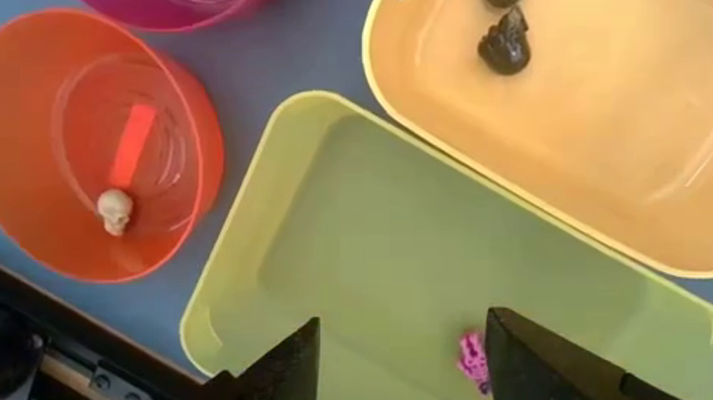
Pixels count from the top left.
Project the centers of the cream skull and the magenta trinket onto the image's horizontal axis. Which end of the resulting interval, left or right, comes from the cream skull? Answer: Left.
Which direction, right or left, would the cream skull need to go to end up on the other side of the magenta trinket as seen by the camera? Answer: Right.
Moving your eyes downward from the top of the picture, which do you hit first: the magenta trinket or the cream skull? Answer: The cream skull.
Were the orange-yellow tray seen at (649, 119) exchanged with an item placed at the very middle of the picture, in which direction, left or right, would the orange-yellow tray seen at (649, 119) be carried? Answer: Left.
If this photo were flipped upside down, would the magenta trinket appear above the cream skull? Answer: Yes.
